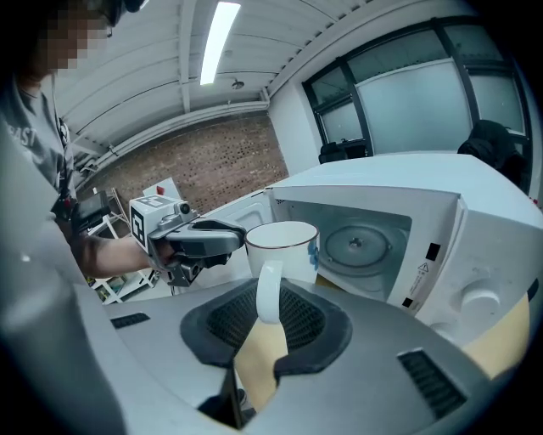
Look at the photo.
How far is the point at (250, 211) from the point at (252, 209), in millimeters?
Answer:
approximately 6mm
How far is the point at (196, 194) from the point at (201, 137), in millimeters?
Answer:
approximately 1246mm
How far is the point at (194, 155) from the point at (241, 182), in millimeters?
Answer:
approximately 1172mm
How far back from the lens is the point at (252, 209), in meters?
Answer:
approximately 0.320m
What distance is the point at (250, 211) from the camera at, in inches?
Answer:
approximately 12.6in
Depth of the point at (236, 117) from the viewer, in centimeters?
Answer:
approximately 252.0cm
